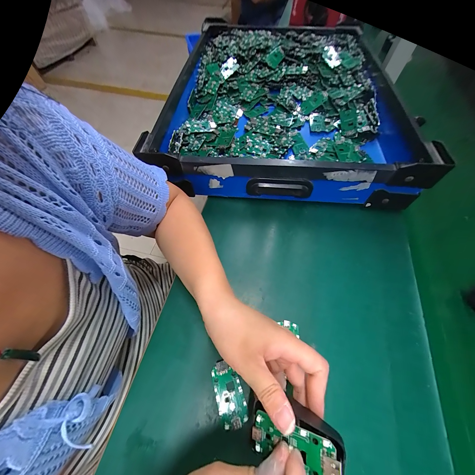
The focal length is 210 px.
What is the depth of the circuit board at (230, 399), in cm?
23.7
